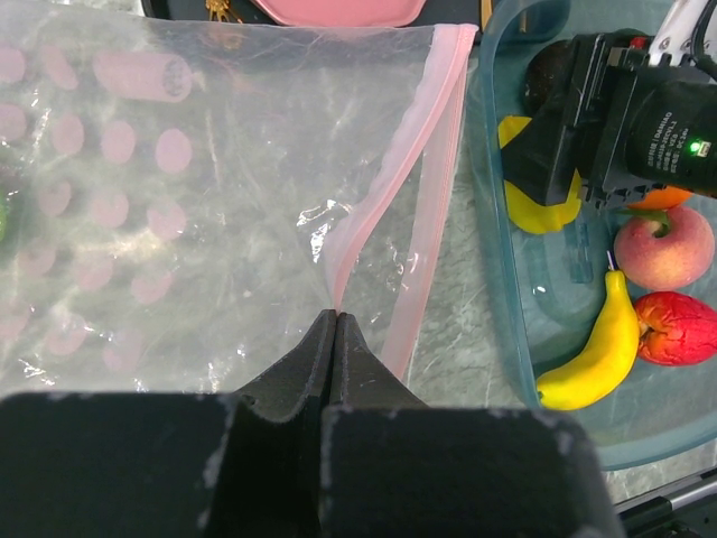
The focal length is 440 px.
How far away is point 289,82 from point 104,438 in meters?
0.337

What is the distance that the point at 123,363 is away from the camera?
11.67 inches

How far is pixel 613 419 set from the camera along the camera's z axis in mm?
415

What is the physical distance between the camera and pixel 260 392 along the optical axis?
80 mm

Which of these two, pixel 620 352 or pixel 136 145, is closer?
pixel 136 145

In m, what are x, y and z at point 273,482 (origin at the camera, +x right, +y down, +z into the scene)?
(-0.010, 0.026, 0.053)

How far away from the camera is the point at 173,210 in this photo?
0.306m

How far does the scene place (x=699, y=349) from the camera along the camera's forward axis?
1.191 ft

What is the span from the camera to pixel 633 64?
23.4 cm

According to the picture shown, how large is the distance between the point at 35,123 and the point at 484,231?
0.338 m

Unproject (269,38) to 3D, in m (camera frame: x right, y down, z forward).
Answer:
(-0.065, -0.173, 0.323)

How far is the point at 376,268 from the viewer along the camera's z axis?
34.9 cm

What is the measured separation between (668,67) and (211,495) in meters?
0.309

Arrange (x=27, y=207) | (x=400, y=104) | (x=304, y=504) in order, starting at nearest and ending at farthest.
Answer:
(x=304, y=504) → (x=27, y=207) → (x=400, y=104)

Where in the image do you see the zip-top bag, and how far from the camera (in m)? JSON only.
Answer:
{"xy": [203, 202], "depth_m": 0.312}

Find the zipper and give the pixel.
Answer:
(454, 121)

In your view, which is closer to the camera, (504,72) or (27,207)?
(27,207)

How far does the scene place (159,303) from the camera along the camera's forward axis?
0.994 feet

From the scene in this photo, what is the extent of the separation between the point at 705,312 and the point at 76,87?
51.2 cm
